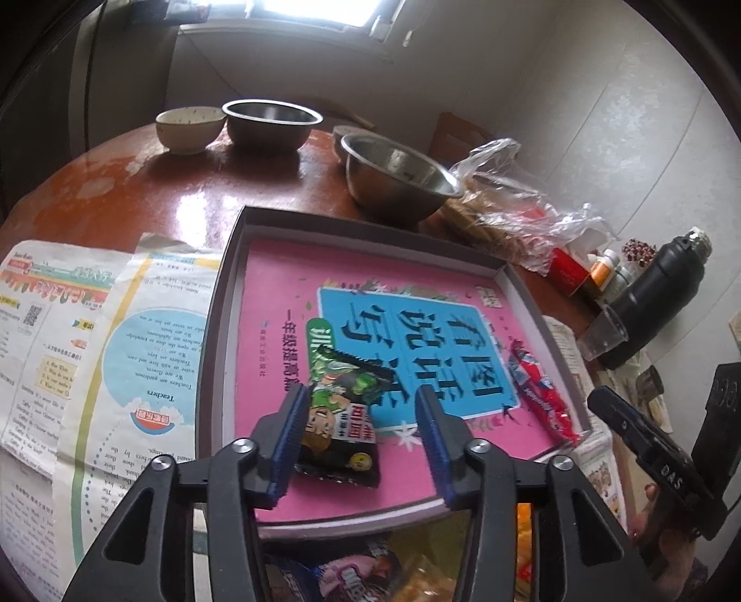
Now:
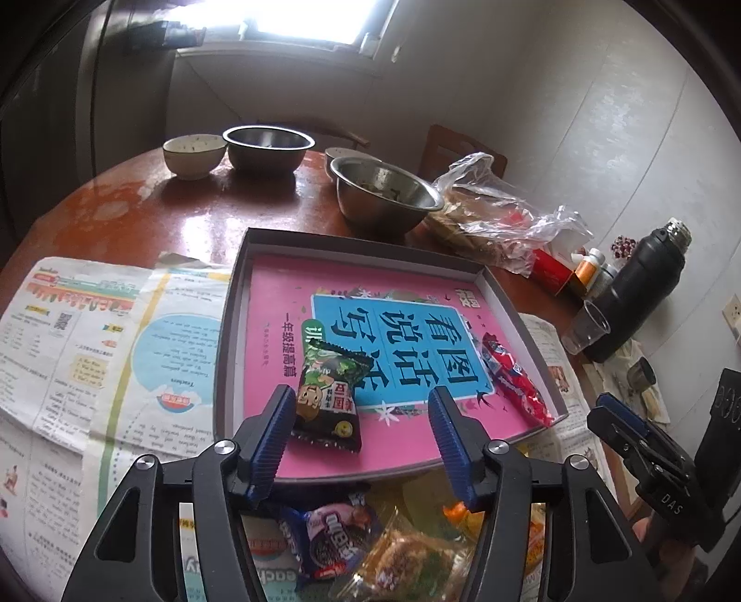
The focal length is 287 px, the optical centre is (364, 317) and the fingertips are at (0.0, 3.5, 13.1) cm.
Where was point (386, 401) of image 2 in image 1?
[407, 421]
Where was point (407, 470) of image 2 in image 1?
[431, 503]
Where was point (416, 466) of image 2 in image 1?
[439, 496]
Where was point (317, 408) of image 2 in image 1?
[329, 438]
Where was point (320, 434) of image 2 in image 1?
[331, 469]
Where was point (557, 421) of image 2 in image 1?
[583, 438]
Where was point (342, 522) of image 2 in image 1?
[361, 575]
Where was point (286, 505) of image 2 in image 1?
[293, 559]
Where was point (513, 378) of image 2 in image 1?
[542, 391]
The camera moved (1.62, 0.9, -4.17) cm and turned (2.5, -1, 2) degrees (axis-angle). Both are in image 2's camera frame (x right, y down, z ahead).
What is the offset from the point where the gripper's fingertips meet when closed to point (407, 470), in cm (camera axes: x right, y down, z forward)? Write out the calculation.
Match in image 1: (431, 503)
Lens distortion: too large to triangulate
Depth by eye ≈ 15.2 cm
Right of the camera ≈ 2.6 cm
Down from the camera ≈ 9.1 cm
Offset = (right, down, depth) − fingertips = (2.6, 9.1, 15.2) − (0.0, 3.5, 13.1) = (2.6, 5.6, 2.1) cm
Would closing now pinch that exact spot? no
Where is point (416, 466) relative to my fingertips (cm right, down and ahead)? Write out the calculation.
Match in image 1: (439, 496)
Lens distortion: too large to triangulate
Depth by eye ≈ 15.7 cm
Right of the camera ≈ 3.2 cm
Down from the camera ≈ 9.2 cm
Offset = (right, down, depth) − fingertips = (3.2, 9.2, 15.7) − (0.0, 3.5, 13.1) = (3.2, 5.7, 2.6) cm
Would closing now pinch that exact spot? no
